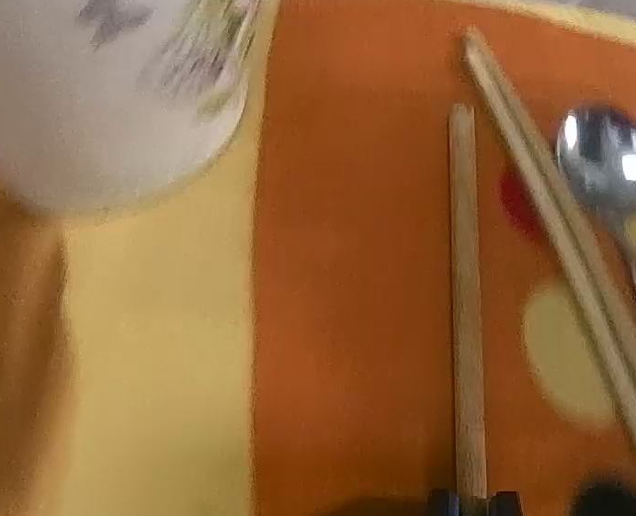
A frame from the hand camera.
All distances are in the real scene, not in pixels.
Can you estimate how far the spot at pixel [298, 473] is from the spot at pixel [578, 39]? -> 22.7 cm
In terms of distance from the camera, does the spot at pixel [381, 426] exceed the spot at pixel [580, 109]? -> No
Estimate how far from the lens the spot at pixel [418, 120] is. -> 19.3 cm
